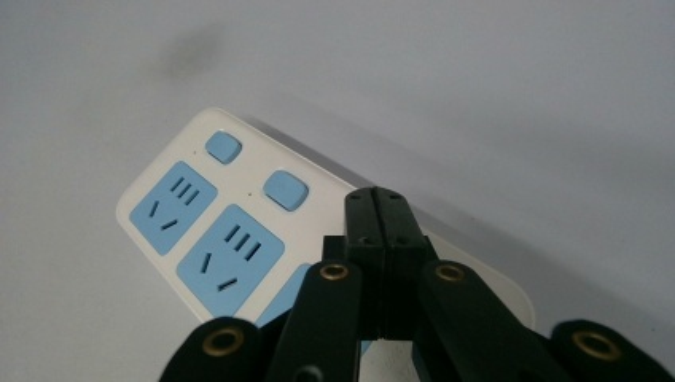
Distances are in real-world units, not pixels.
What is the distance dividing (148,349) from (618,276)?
7.27 inches

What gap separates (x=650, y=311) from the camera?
0.350 feet

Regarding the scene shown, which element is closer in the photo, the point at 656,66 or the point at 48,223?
the point at 656,66

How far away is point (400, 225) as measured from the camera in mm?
83

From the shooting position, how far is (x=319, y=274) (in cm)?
6.9

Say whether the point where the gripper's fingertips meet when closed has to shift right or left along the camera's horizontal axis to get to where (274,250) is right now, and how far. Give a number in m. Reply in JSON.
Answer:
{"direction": "left", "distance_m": 0.031}

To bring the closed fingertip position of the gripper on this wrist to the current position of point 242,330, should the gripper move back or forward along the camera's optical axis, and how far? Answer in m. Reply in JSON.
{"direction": "back", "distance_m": 0.054}

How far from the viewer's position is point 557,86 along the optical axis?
14.8 cm

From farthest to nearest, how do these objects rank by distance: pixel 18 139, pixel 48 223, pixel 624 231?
pixel 18 139 → pixel 48 223 → pixel 624 231

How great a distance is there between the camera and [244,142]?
150 mm

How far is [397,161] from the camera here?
0.156 m

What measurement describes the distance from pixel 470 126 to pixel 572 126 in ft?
0.126

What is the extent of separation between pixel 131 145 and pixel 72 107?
95 millimetres

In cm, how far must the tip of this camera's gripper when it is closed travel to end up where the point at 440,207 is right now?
4.3

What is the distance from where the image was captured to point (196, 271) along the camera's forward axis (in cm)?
12.8

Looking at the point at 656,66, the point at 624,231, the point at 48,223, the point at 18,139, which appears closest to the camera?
the point at 624,231

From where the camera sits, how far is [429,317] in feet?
0.207

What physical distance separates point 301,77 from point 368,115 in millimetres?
53

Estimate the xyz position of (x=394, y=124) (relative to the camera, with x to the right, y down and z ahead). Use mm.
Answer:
(27, -31, 165)

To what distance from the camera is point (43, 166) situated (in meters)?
0.245

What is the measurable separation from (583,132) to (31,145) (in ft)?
1.165

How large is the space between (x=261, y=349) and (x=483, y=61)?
0.163m

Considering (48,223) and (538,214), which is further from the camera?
(48,223)

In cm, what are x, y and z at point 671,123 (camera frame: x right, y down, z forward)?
(12.4, -2.5, 12.7)

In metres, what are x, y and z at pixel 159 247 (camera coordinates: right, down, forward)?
(-0.071, 0.023, 0.138)

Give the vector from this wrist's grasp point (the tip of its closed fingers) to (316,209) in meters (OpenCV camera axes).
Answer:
(-0.016, 0.000, 0.011)

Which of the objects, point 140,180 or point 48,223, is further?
point 48,223
